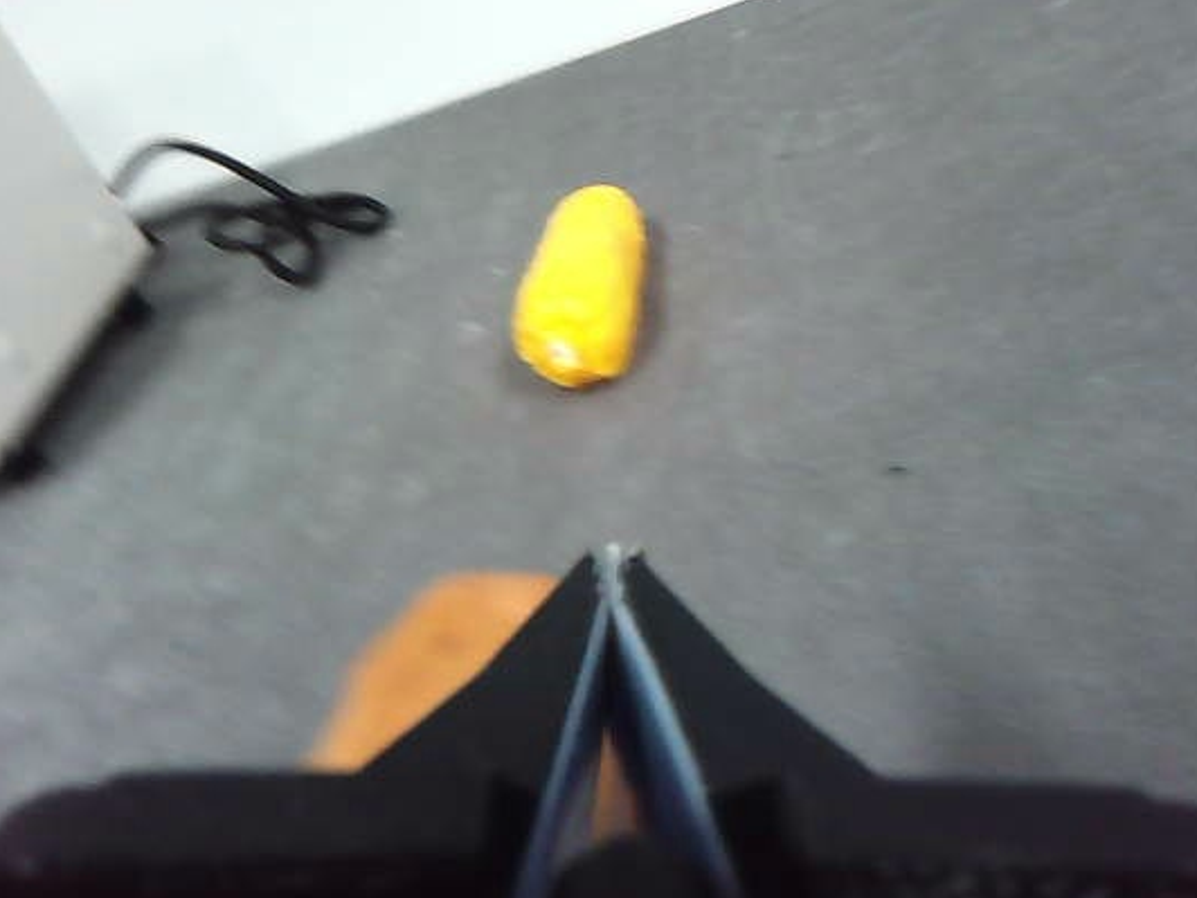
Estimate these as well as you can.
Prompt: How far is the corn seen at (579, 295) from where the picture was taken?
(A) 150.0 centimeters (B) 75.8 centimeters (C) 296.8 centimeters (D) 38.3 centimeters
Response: D

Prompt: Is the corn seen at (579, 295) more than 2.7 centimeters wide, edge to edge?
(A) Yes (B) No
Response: A

